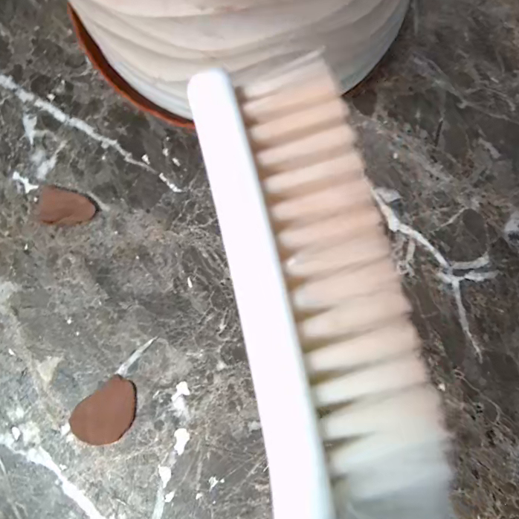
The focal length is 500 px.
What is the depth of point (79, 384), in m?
0.288
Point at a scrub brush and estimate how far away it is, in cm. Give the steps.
Location: (346, 398)
Edges: (255, 392), (426, 368)
Apparent size = √((426 - 255)² + (392 - 368)²) = 173 px
True size ≈ 3.0 cm
Depth = focal length · true size / apparent size = 500 · 3.0 / 173 = 8.7 cm
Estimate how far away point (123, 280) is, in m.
0.299
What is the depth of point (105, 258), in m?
0.302
